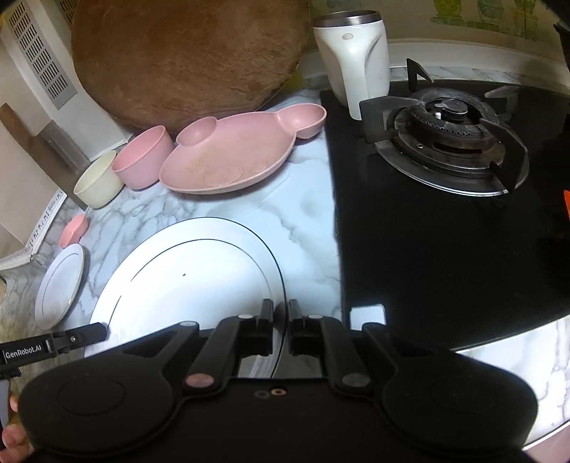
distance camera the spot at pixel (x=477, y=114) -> about 8.2 in
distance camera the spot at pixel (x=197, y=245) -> about 8.1 in
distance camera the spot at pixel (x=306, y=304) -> about 7.9 in
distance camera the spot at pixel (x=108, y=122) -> about 15.5 in
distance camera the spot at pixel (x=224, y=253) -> about 7.7 in
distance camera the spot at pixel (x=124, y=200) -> about 15.7 in
